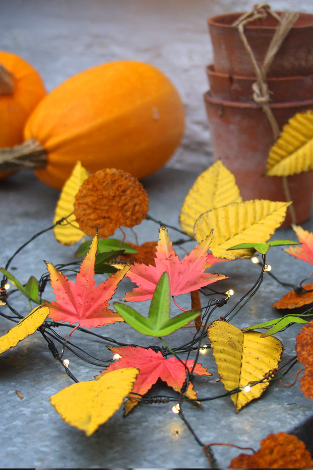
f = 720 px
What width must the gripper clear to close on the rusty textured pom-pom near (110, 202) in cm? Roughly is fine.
5
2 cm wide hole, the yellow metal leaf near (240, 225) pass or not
no
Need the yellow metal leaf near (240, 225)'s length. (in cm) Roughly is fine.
7
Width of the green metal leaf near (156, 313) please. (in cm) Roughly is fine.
4
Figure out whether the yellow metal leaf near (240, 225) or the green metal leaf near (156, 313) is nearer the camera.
green metal leaf
